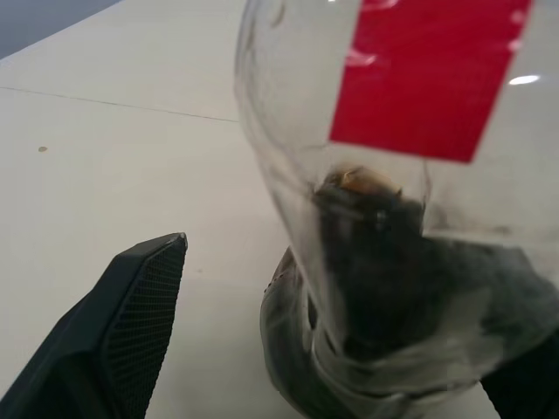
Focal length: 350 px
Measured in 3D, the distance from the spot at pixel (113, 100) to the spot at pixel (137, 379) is 9.9 inches.
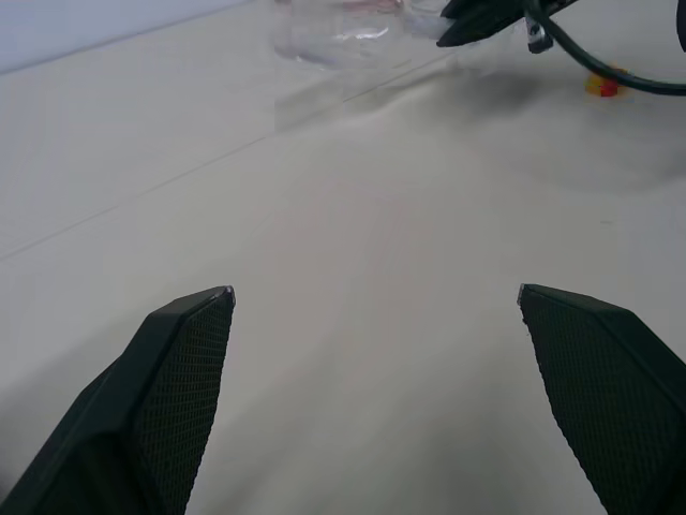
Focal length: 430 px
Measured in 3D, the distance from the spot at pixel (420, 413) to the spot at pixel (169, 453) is 4.0 inches.
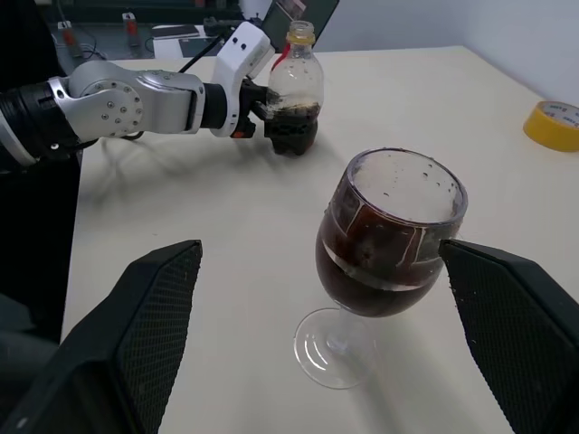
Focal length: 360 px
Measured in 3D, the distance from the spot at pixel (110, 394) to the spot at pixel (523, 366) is 3.0 inches.
